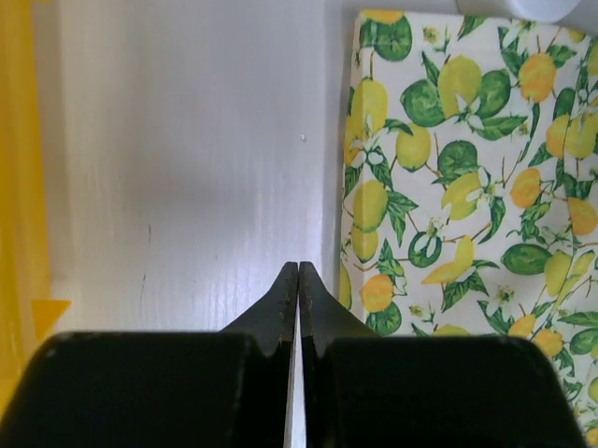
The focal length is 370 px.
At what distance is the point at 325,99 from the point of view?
0.15 metres

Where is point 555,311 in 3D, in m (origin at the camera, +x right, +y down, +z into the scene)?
(0.150, 0.051, 0.212)

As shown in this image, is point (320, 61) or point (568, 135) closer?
point (320, 61)

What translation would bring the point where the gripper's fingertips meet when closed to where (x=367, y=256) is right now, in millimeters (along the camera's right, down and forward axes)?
(33, -3, 26)

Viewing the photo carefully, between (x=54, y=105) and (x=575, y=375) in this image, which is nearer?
(x=54, y=105)

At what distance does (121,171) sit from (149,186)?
1.2 cm

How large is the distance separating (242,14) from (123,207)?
0.291 feet

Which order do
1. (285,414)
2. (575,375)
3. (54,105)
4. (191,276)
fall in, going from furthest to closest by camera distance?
(575,375) → (191,276) → (54,105) → (285,414)

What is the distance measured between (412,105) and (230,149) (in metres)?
0.08

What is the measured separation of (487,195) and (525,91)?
5.1 cm

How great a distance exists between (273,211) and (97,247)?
74 mm

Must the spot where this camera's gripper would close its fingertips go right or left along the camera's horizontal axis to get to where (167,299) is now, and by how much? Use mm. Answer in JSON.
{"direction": "left", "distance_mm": 58}

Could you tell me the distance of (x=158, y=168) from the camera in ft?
0.48

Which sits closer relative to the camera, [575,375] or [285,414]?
[285,414]

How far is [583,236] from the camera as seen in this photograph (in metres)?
0.20

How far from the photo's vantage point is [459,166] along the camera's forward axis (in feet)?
0.57

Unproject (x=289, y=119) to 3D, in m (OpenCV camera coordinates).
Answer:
(-0.005, -0.044, 0.152)

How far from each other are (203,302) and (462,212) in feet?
0.43

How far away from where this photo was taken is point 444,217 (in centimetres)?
17.9

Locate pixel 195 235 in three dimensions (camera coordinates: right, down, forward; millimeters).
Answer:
(-46, 5, 157)

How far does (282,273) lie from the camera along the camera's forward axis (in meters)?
0.13

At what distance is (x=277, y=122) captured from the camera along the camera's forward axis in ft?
0.50

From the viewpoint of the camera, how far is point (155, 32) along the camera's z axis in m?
0.13

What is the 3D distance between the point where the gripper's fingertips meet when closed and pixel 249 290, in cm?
3.5

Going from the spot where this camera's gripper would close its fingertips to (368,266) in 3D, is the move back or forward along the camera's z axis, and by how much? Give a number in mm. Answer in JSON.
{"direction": "forward", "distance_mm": 29}

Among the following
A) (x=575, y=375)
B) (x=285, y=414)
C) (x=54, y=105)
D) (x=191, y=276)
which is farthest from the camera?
(x=575, y=375)

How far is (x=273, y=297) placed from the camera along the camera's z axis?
10.4 cm
